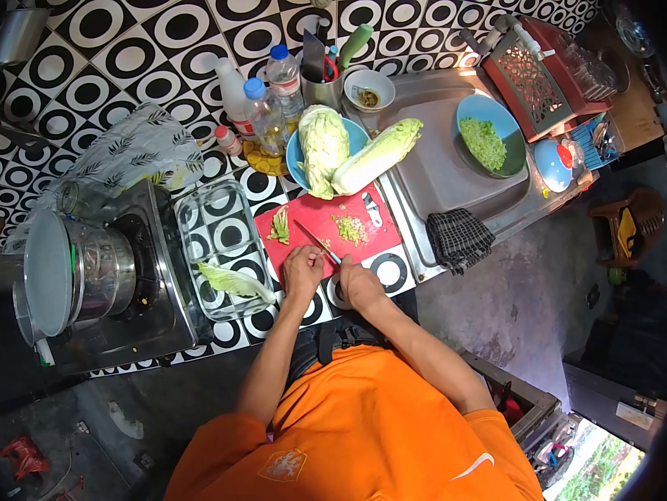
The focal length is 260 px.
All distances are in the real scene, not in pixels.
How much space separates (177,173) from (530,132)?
987 mm

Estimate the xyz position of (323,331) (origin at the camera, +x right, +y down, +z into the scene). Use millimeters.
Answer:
(-16, 145, 442)

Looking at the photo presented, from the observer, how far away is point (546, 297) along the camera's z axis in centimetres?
126.6

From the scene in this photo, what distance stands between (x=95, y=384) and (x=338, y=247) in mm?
2026

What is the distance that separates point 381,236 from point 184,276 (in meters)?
0.436

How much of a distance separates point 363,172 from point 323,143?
0.089m

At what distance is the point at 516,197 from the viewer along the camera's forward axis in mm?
624

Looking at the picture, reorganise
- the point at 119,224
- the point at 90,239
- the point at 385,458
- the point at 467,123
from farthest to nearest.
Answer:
1. the point at 467,123
2. the point at 119,224
3. the point at 90,239
4. the point at 385,458

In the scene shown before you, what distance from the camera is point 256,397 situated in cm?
34.8

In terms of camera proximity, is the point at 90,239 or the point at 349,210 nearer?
the point at 90,239

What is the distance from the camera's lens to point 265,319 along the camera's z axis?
53.9 cm

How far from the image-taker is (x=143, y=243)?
413mm

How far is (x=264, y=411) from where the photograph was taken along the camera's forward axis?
1.133 ft

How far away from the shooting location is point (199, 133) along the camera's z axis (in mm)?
499

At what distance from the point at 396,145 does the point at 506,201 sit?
45.8 centimetres

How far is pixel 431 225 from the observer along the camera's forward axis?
53.8 centimetres

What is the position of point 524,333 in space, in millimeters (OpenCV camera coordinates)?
(1336, 577, 1338)

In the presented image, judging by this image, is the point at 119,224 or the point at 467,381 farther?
the point at 119,224

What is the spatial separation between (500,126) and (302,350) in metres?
0.669

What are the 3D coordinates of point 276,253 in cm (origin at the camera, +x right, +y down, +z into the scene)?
(-12.1, 0.6, 54.0)

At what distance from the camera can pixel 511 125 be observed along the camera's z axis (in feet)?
1.470

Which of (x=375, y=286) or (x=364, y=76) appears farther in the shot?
(x=364, y=76)

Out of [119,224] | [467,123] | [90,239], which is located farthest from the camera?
[467,123]
